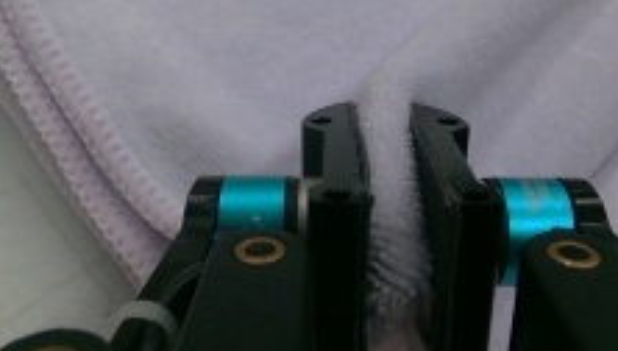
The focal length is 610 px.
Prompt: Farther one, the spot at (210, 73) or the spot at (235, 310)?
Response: the spot at (210, 73)

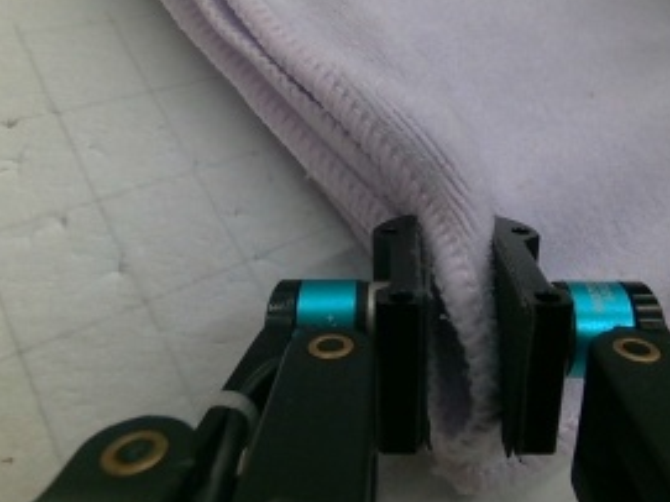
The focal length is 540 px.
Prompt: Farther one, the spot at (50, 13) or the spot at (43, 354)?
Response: the spot at (50, 13)

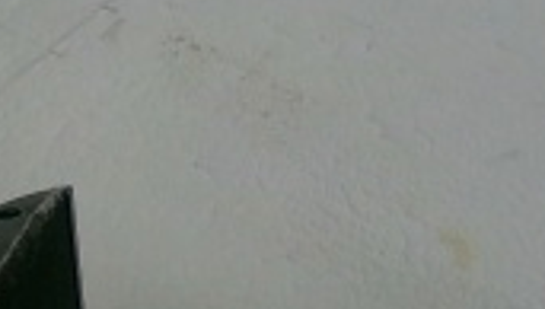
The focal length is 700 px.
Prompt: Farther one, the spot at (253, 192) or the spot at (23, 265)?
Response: the spot at (253, 192)

